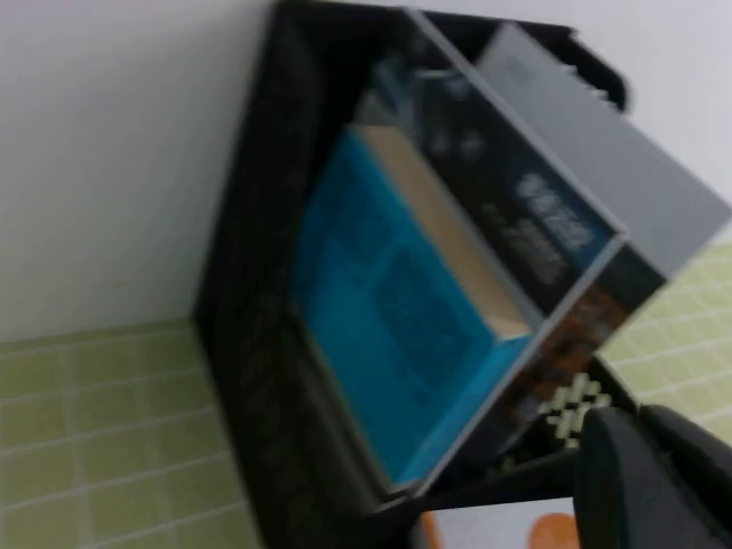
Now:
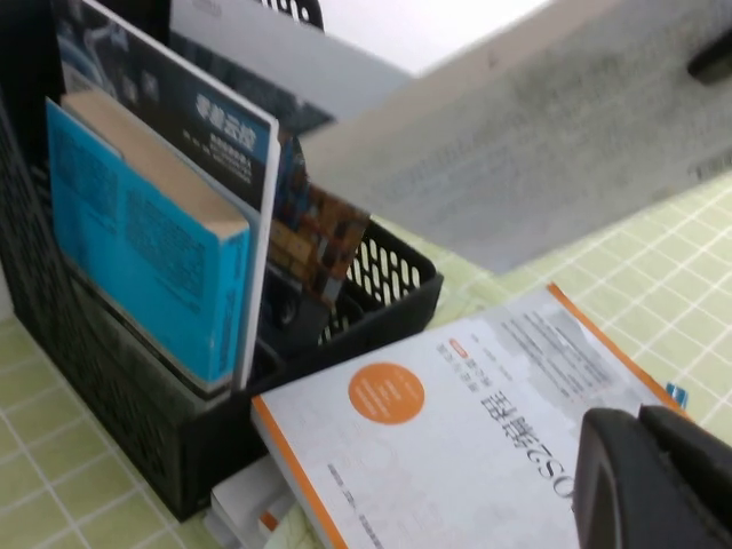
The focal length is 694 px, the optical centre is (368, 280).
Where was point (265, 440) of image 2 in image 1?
out of view
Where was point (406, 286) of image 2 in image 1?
hidden
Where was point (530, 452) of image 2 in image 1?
out of view
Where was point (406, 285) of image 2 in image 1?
hidden
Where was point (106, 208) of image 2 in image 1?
[361, 255]
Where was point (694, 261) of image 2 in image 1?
out of view
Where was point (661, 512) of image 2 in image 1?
on the gripper
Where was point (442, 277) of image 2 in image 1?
hidden
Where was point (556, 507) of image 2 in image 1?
out of view
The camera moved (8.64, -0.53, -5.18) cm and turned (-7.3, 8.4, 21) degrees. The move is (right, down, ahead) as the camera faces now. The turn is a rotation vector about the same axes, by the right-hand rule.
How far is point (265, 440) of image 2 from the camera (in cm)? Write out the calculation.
In image 1: out of view, so can't triangulate
Depth ≈ 44.2 cm
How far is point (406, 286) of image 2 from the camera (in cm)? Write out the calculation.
In image 1: hidden, so can't triangulate
Depth ≈ 60.9 cm
